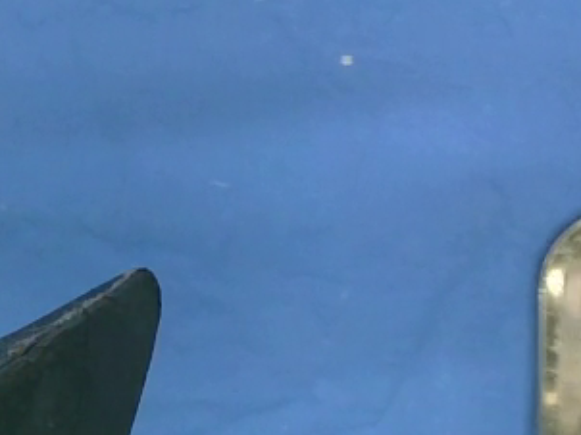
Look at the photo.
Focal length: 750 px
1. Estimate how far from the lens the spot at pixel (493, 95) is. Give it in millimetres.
Estimated at 297 mm.
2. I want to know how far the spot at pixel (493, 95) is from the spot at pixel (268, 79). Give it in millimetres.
My estimate is 92 mm.
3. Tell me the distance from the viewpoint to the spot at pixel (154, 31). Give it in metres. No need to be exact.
Its depth is about 0.31 m.
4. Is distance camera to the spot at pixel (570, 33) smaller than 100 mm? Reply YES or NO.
NO
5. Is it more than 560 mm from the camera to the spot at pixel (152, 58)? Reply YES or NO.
NO
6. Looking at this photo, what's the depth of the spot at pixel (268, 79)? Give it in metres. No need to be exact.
The depth is 0.31 m.
